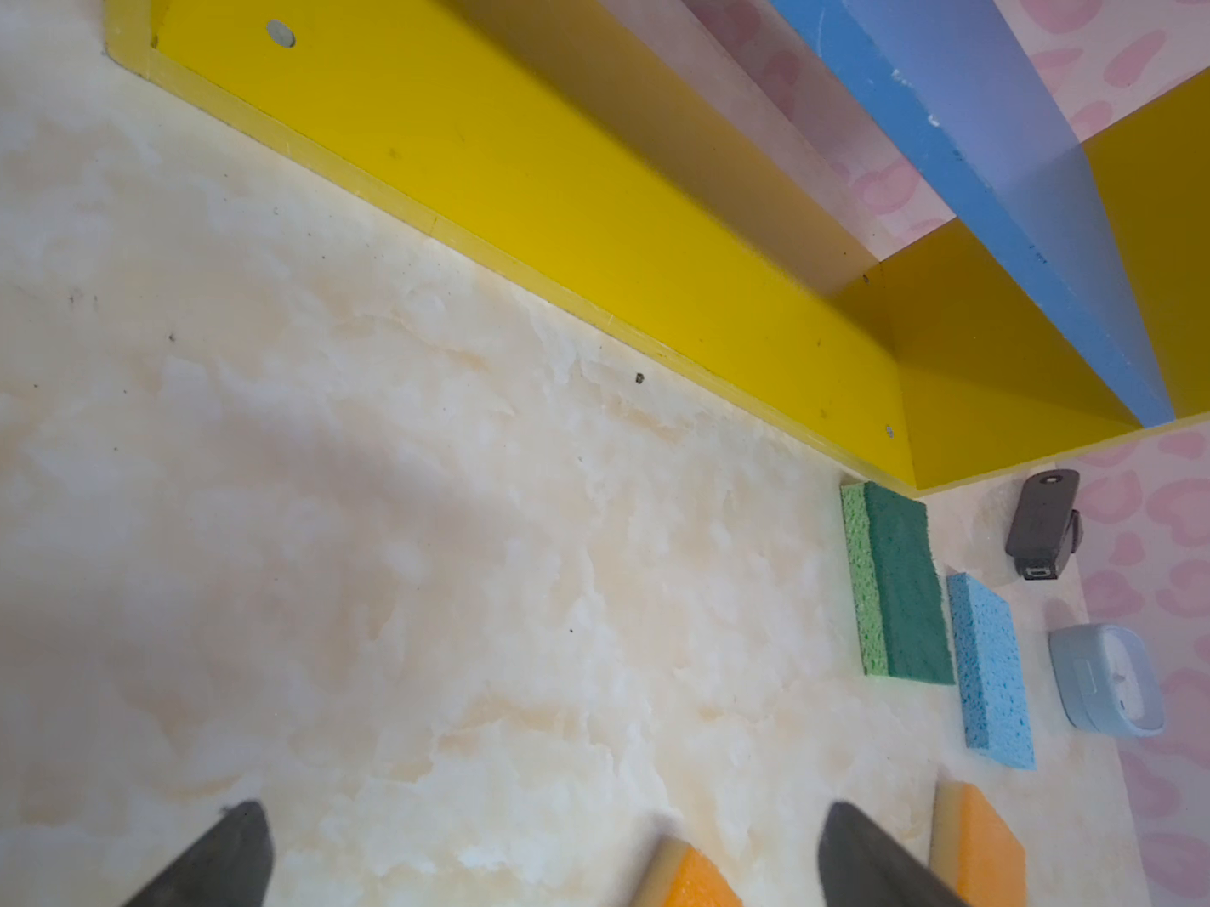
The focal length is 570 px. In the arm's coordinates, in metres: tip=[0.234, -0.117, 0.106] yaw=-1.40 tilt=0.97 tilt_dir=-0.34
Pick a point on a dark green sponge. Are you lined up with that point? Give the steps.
Dark green sponge: at (886, 522)
Spot straight below the gripper: (343, 790)
Error right in the picture ≈ 0.321 m
Error up in the picture ≈ 0.128 m
Picture right, in the arm's axes = (cos(yaw), sin(yaw)) = (cos(-1.40), sin(-1.40)) = (0.170, -0.985)
Picture up, in the arm's axes = (-sin(yaw), cos(yaw)) = (0.985, 0.170)
Move = error right × picture right + error up × picture up = 0.321 × (0.170, -0.985) + 0.128 × (0.985, 0.170) = (0.181, -0.294) m
Goal = tip + move = (0.234, -0.117) + (0.181, -0.294) = (0.415, -0.411) m
Length of the move = √(0.181² + (-0.294)²) = 0.345 m
Lined up (within 0.02 m)? 0.345 ≥ 0.02, so no
